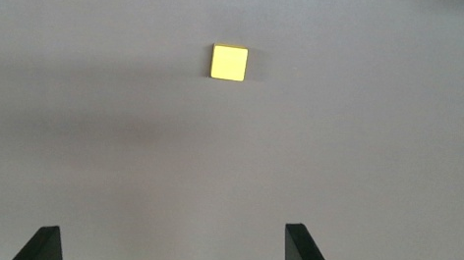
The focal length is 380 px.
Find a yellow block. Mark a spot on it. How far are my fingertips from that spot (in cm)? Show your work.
Where the fingertips would meet: pixel (173, 232), depth ~ 16.4 cm
Yellow block: pixel (228, 57), depth ~ 57.0 cm
Forward = object depth - fingertip depth = 57.0 - 16.4 = 40.6 cm
Right of the fingertips ~ 5.5 cm
Down from the fingertips ~ -11.4 cm
Straight-line distance = sqrt(forward**2 + right**2 + down**2) = sqrt(40.6**2 + 5.5**2 + (-11.4)**2) = 42.5 cm
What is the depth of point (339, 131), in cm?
63.9
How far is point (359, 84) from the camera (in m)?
0.622
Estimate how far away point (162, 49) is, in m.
0.616
